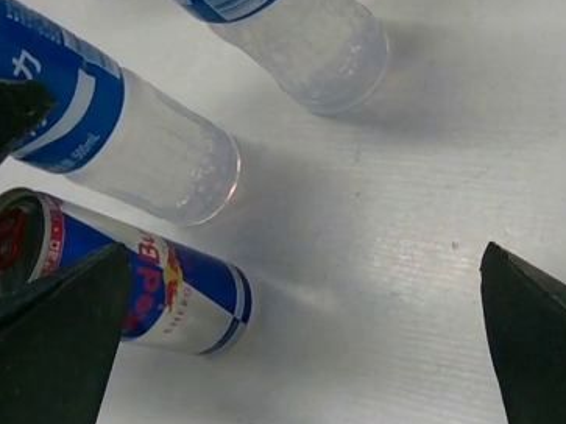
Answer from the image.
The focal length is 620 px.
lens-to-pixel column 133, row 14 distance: 48.0 centimetres
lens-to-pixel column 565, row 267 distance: 25.0 centimetres
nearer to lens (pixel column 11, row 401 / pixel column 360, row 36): pixel column 11, row 401
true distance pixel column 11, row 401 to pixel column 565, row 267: 22.1 centimetres
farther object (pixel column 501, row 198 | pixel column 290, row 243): pixel column 290, row 243
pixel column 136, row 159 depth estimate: 30.7 centimetres
